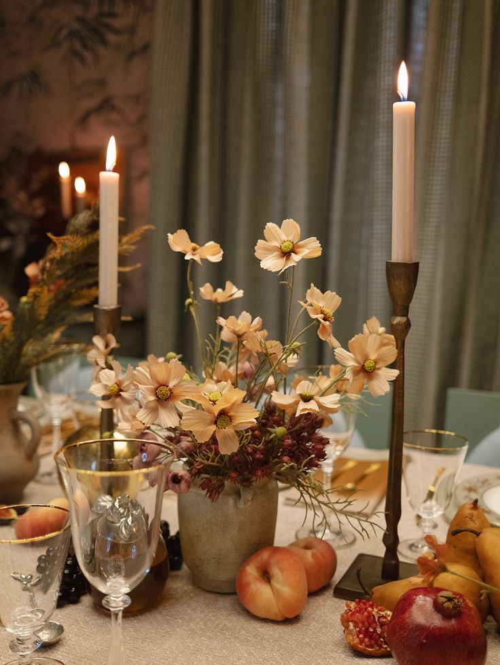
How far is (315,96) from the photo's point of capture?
2.40 meters

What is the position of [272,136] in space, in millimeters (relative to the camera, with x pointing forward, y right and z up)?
(2588, 82, 725)

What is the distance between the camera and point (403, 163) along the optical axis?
0.77 metres

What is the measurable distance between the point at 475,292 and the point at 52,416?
1526 mm

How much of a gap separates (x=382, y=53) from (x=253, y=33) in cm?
51

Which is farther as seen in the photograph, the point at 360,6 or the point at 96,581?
the point at 360,6

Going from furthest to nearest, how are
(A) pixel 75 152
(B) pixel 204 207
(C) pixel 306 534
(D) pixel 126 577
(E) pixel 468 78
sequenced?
(A) pixel 75 152 → (B) pixel 204 207 → (E) pixel 468 78 → (C) pixel 306 534 → (D) pixel 126 577

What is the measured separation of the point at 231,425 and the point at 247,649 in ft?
0.76

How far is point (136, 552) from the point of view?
2.11 feet

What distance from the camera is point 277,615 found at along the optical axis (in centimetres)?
75

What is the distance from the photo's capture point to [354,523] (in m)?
1.05

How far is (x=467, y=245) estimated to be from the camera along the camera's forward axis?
226cm

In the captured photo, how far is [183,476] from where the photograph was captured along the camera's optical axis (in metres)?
0.74

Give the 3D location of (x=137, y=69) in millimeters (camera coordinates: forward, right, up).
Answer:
(2969, -477, 1117)

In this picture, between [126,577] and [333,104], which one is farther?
[333,104]

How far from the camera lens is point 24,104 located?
3.25 metres

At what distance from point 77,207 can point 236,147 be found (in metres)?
0.90

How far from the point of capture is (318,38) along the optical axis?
238cm

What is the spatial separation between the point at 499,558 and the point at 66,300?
2.40 ft

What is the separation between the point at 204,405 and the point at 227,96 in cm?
220

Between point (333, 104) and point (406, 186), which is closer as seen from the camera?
point (406, 186)

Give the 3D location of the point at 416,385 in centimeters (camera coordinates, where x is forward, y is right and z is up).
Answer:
(235, 56, -18)

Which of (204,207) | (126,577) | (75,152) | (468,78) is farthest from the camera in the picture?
(75,152)
